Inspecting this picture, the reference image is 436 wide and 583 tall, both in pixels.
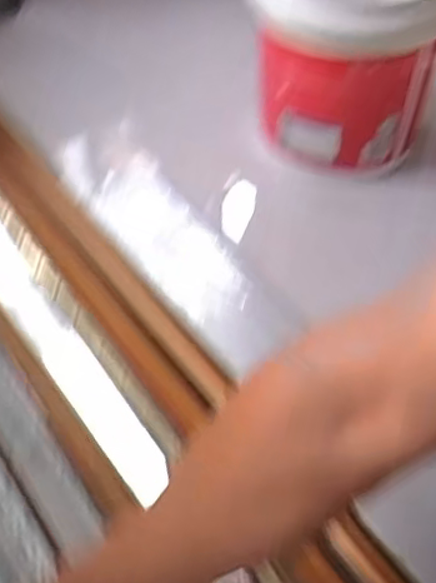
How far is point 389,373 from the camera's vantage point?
33.0cm

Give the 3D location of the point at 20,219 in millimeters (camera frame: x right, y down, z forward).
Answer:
(-243, -87, 887)

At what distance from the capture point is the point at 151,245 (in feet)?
2.906

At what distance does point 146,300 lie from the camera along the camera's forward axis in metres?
0.833

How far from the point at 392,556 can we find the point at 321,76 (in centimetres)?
57.3

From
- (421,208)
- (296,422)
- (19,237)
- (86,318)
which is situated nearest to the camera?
(296,422)

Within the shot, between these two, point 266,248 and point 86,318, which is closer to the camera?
point 86,318

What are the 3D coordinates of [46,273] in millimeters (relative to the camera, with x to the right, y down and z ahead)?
(-196, -19, 820)

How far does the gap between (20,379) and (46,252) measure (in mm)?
212

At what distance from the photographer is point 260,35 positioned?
2.903 ft

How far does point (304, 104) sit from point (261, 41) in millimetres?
96

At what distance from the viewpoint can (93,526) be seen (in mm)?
600

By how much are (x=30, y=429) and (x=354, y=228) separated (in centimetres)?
59.8

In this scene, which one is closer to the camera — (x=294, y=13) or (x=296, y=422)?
(x=296, y=422)

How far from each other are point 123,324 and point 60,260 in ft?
0.413

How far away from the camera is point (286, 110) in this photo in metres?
0.946

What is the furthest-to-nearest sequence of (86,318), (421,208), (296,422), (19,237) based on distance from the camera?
(421,208) > (19,237) > (86,318) > (296,422)

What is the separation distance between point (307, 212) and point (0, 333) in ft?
1.662

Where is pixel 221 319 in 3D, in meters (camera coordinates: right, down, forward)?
(0.004, 0.033, 0.800)

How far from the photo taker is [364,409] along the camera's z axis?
34.6 centimetres

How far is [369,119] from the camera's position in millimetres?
951

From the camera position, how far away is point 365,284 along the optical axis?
3.660 feet

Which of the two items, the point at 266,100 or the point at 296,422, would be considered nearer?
the point at 296,422
